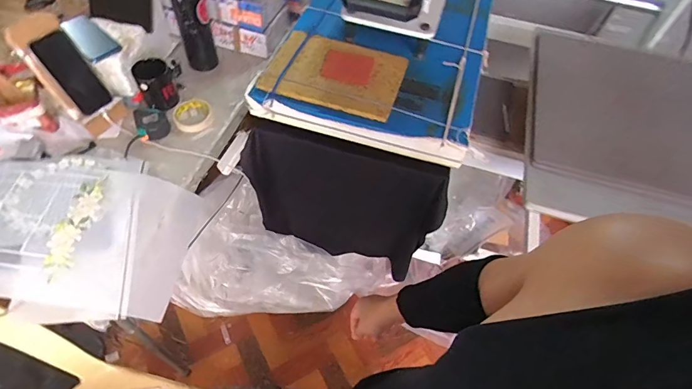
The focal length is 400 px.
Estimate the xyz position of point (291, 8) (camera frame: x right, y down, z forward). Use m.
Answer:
(-0.170, -0.577, 1.237)

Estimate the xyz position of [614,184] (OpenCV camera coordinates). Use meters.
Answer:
(0.525, -0.019, 0.778)

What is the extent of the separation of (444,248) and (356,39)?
82.7 centimetres

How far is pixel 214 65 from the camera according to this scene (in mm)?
1126

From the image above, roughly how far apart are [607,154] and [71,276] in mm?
1779

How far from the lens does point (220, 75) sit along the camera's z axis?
1124 mm

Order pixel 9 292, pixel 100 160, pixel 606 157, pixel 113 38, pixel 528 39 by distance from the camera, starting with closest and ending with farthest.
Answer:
pixel 9 292, pixel 100 160, pixel 113 38, pixel 528 39, pixel 606 157

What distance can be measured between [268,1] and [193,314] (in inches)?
43.91

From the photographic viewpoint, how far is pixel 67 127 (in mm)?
966

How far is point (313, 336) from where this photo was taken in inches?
60.36

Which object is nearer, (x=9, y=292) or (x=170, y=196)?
(x=9, y=292)

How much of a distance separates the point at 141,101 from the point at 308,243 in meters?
0.57

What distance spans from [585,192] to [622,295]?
0.63 metres

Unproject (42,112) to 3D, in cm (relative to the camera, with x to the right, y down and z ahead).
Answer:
(-69.9, -18.9, 91.9)

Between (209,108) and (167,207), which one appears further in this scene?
(209,108)

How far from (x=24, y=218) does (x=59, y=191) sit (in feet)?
0.25

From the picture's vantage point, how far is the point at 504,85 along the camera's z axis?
3.487 feet

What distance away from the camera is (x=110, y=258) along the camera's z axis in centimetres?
76.9

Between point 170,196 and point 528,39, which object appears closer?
point 170,196

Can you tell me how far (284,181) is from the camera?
0.98m

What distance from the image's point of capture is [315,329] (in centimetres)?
153.9

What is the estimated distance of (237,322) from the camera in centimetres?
149.7

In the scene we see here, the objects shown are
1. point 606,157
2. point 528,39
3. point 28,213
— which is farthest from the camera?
point 606,157
